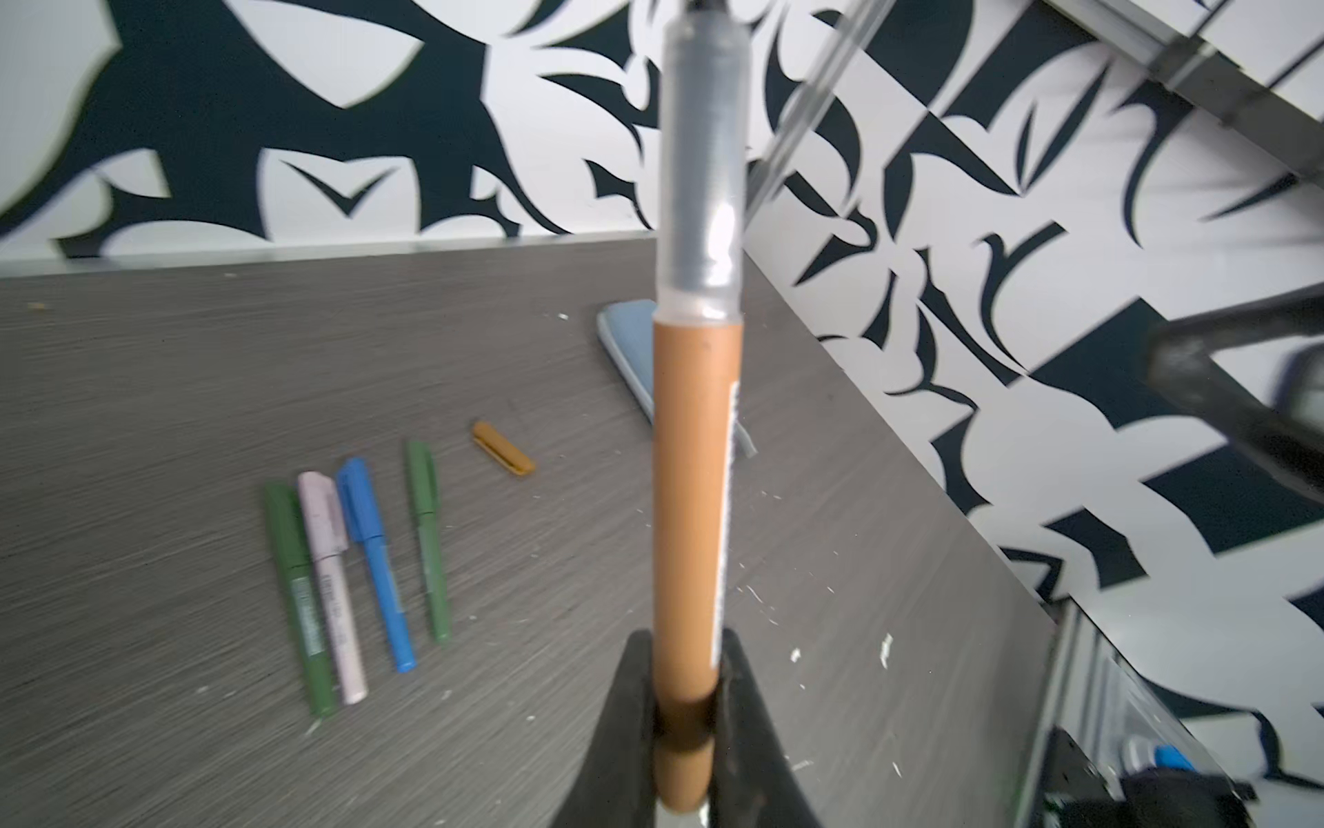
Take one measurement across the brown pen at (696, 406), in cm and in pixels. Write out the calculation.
Real span ~ 1.0 cm
Endpoints: (656, 405), (736, 407)
Span in the image = sqrt((736 - 656)**2 + (407 - 405)**2) = 80 px
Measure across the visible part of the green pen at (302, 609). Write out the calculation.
Real span ~ 13.8 cm
Endpoints: (276, 482), (325, 716)
Span in the image = sqrt((325 - 276)**2 + (716 - 482)**2) = 239 px
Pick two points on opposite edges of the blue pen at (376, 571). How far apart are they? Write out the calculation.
Real span ~ 13.6 cm
Endpoints: (347, 461), (403, 672)
Span in the image = sqrt((403 - 347)**2 + (672 - 461)**2) = 218 px
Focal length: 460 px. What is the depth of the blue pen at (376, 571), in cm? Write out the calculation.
Depth = focal length * real span / span in the image = 460 * 13.6 / 218 = 28.7 cm
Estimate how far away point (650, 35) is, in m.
0.494
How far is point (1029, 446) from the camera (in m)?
0.625
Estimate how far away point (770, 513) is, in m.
0.485
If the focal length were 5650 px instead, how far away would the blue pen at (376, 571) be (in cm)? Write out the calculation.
Depth = focal length * real span / span in the image = 5650 * 13.6 / 218 = 352.5 cm
